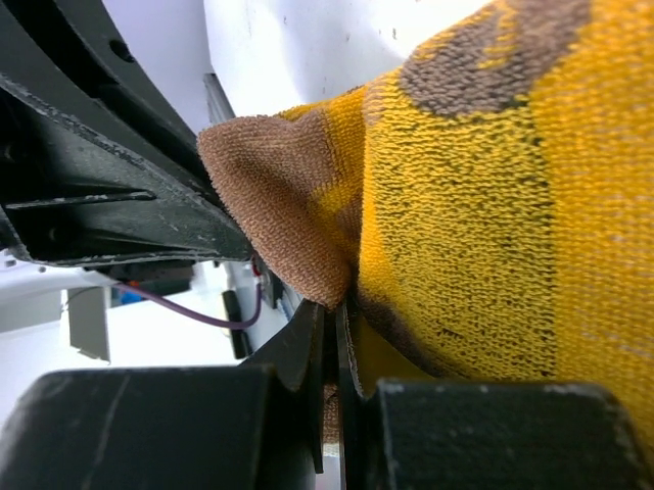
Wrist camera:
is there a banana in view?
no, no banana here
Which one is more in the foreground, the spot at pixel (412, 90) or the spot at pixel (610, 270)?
The spot at pixel (610, 270).
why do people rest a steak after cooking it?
so it keeps more of its juices
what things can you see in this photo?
there's a patterned cloth, black gripper parts, a white surface, a purple cable and some blurry stuff in the background.
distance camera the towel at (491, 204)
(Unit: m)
About 0.076 meters.
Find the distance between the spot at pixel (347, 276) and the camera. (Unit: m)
About 0.131 meters.
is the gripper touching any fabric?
yes, its black jaws are on a fold of the fabric.
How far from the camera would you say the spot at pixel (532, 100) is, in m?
About 0.062 meters.
